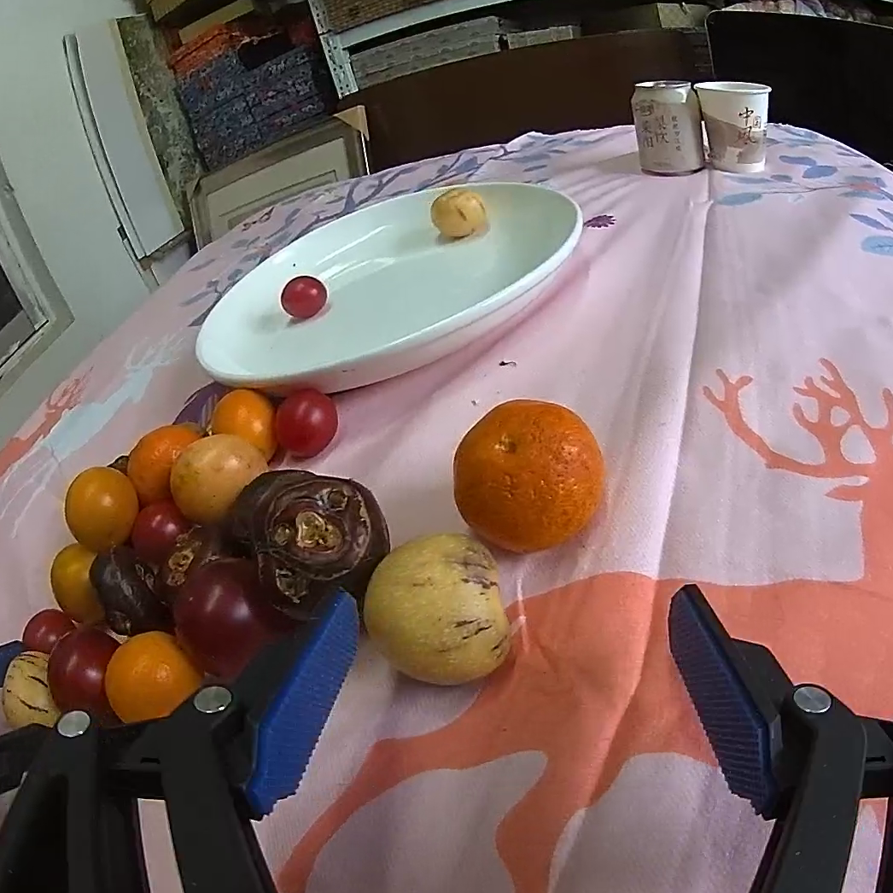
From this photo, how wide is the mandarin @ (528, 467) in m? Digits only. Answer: 0.04
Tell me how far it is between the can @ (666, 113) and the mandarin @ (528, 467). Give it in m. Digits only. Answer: 0.42
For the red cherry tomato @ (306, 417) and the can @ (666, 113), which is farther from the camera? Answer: can
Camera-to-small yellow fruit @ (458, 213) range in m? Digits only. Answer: 0.35
